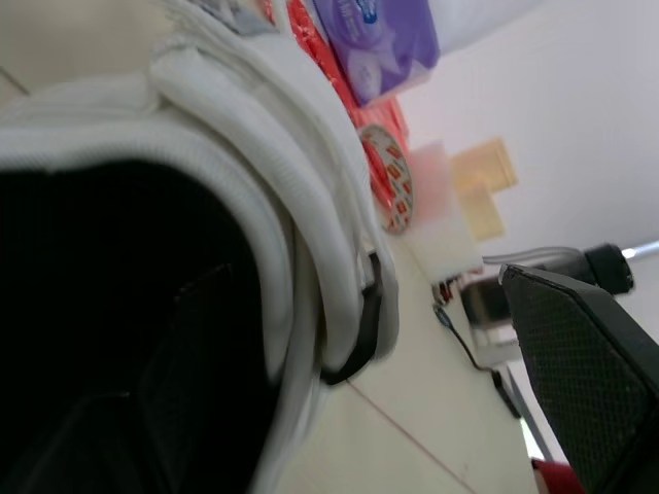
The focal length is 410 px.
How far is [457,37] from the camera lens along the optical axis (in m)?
0.327

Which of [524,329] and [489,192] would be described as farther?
[489,192]

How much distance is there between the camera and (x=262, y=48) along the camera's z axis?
0.082 meters

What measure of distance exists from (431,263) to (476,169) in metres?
0.108

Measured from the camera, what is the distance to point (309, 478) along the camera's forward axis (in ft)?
0.476

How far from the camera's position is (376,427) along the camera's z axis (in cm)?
21.0

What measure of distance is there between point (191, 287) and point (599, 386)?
70 millimetres

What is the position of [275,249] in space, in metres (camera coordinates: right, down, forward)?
(-0.010, 0.000, 0.073)

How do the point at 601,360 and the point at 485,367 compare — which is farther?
the point at 485,367

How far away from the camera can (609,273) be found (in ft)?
1.583

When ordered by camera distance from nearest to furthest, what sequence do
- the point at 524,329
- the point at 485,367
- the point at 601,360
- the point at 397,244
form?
the point at 601,360, the point at 524,329, the point at 397,244, the point at 485,367

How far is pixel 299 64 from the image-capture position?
92 mm

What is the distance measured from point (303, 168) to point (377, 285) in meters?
0.036

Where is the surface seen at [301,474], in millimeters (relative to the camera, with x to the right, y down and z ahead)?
(-10, 80, 141)

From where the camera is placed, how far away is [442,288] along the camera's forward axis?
1.413ft

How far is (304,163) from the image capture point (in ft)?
0.243

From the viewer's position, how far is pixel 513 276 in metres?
0.099

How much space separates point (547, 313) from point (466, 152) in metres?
0.374

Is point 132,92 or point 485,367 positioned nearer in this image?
point 132,92

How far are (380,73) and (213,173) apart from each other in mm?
279

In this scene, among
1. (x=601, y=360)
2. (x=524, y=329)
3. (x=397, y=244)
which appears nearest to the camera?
(x=601, y=360)

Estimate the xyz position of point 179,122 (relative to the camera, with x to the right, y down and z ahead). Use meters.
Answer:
(-0.026, -0.021, 0.069)

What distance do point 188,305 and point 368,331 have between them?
0.035 meters
